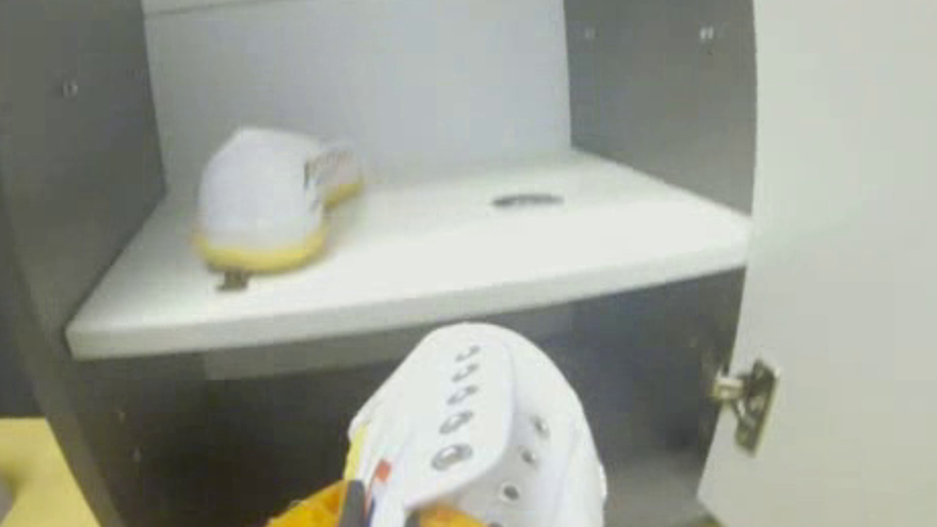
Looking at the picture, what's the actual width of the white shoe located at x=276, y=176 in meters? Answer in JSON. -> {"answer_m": 0.063}
